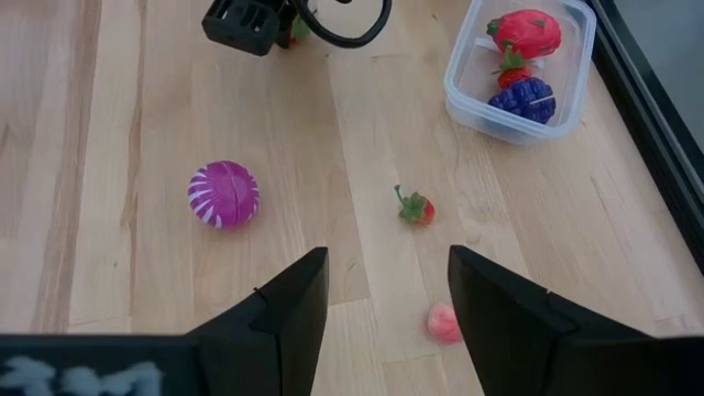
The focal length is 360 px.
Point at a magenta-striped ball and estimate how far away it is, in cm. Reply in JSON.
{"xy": [223, 188], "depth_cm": 27.5}
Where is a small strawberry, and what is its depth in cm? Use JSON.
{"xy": [416, 212], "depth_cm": 30.7}
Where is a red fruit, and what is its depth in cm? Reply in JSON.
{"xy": [524, 31], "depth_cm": 35.3}
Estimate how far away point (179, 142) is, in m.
0.332
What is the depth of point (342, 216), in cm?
31.5
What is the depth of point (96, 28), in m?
0.375
